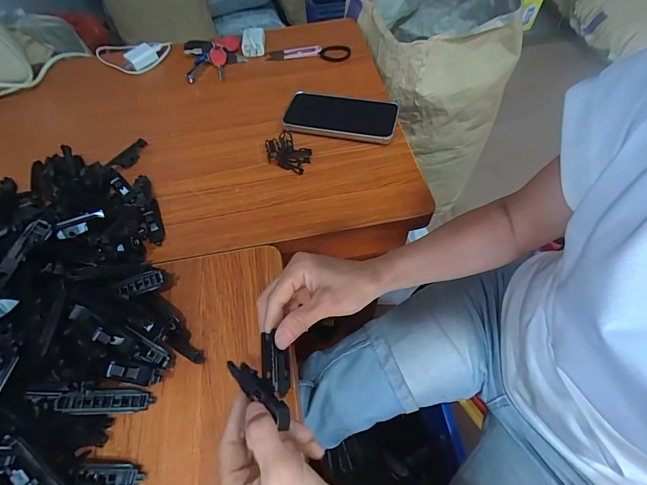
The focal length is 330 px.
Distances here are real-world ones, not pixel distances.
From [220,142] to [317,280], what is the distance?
12.77 inches

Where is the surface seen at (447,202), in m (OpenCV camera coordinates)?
(0.335, -0.109, 0.890)

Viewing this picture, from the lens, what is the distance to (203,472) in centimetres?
28.7

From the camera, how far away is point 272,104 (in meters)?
0.541

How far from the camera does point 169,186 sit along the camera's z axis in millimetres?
458

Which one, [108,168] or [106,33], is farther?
[106,33]

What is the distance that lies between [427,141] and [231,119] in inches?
15.61

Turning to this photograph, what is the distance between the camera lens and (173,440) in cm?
30.0

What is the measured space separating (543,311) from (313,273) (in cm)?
24.7

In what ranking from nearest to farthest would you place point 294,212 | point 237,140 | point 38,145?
point 294,212 < point 237,140 < point 38,145

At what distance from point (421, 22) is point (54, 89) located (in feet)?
2.549

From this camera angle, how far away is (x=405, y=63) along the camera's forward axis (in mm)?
554

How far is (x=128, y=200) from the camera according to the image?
1.457 ft

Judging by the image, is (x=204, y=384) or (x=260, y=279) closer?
(x=204, y=384)

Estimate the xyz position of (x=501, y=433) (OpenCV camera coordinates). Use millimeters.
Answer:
(220, 237, 408)

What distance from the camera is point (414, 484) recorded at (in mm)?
603

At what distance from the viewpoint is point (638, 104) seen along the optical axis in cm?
22.1

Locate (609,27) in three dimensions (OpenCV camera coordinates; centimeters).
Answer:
(116.8, -88.2, 134.4)

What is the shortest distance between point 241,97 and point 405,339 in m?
0.453

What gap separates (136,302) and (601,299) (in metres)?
0.389

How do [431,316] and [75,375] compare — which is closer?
[75,375]

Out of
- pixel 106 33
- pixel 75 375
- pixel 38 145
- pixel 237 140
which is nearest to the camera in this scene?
pixel 75 375

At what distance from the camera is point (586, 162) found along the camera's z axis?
255 mm
